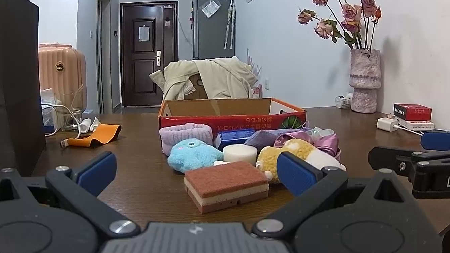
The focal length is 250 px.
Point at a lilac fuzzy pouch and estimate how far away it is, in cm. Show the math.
Location: (173, 135)
Endpoints: (161, 142), (212, 132)
Size in pixels = √((212 − 161)² + (142 − 132)²) = 52 px
Actual size ≈ 9.9 cm
Depth = focal length × actual size ÷ size in pixels = 250 × 9.9 ÷ 52 = 47.6 cm
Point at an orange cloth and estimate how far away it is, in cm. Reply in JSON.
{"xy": [105, 133], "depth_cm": 57.2}
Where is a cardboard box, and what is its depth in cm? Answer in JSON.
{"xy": [219, 118], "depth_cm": 51.3}
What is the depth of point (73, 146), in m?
0.51
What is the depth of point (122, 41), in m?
4.83
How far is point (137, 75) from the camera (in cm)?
492.6
